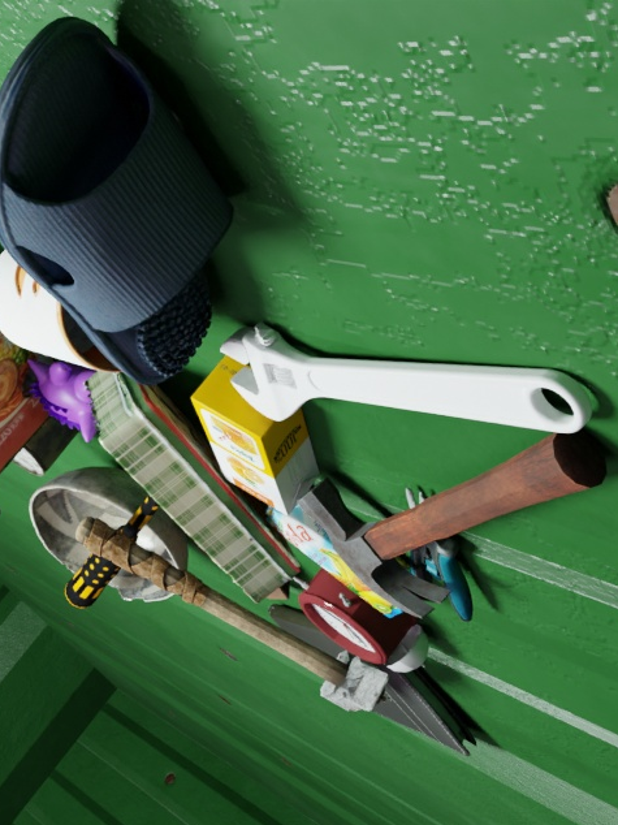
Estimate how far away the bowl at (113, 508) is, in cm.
124.1
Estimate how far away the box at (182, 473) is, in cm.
93.0
